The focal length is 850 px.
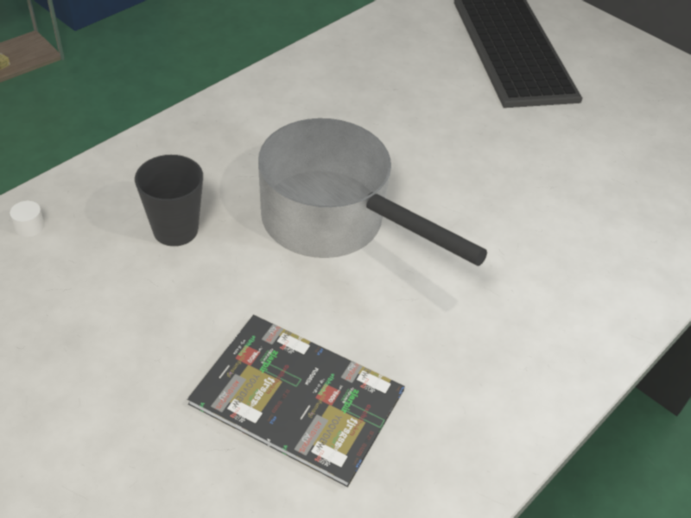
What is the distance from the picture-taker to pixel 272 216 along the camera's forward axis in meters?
1.088

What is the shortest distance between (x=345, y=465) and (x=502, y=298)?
0.317 metres

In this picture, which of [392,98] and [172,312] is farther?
[392,98]

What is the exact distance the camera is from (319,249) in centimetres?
109.2

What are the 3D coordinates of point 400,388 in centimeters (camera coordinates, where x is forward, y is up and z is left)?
(96.6, -14.6, -6.2)

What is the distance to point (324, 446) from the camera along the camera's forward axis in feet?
2.986

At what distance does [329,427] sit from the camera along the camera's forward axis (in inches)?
36.45

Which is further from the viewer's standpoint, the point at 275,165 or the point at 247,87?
the point at 247,87

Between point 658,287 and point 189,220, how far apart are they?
60.9cm

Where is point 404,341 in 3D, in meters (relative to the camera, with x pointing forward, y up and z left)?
(1.023, -0.099, -0.071)

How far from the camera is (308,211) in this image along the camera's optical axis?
1.040 m

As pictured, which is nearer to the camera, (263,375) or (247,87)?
(263,375)

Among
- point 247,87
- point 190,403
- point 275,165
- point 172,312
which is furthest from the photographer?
point 247,87

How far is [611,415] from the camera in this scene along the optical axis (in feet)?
6.377

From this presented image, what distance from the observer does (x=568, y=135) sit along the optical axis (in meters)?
1.303

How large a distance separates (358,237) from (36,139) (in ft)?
5.415

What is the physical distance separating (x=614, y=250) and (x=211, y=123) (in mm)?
605

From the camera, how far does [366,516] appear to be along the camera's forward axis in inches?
34.34

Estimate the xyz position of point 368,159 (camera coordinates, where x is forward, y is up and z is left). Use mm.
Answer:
(1158, 135, -31)

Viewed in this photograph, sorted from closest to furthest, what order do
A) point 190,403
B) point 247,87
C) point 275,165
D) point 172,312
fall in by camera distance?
point 190,403 → point 172,312 → point 275,165 → point 247,87

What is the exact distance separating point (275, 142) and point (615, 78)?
0.622 metres

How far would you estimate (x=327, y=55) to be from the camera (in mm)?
1402

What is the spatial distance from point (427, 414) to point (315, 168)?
0.413 meters
